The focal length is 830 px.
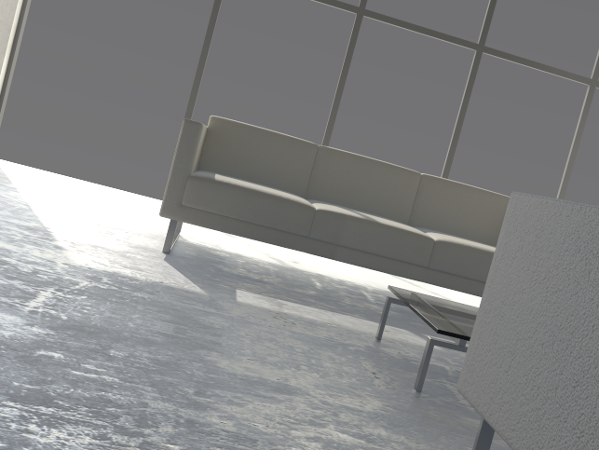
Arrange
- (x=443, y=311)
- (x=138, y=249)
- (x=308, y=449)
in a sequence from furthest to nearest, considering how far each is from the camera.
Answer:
(x=138, y=249) → (x=443, y=311) → (x=308, y=449)

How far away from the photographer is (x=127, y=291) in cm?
266

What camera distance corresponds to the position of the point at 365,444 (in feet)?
5.66

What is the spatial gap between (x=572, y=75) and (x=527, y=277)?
527 centimetres

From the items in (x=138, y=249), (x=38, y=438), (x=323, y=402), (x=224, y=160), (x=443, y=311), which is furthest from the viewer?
(x=224, y=160)

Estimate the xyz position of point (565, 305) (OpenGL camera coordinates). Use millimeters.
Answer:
(432, -130, -1312)

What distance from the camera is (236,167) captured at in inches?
167

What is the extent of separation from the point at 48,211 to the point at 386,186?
5.49 feet

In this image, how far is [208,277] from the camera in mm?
3328

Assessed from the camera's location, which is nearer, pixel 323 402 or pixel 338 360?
pixel 323 402

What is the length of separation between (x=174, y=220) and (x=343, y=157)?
104 cm

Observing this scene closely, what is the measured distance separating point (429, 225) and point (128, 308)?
2279 millimetres

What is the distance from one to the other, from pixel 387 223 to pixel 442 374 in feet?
4.03

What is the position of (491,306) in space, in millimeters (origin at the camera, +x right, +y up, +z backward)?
(387, -164, -1643)

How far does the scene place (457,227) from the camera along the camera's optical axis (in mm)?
4360

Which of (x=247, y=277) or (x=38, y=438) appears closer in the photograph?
(x=38, y=438)

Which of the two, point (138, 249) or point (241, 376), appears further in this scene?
point (138, 249)

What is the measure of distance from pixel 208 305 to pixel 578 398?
173 cm

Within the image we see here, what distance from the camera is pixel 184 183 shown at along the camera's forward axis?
3.64 m

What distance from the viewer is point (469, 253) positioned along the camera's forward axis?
376cm

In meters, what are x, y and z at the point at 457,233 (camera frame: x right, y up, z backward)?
(0.85, -0.04, -4.37)

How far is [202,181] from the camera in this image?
3633 mm

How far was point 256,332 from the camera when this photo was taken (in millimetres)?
2546
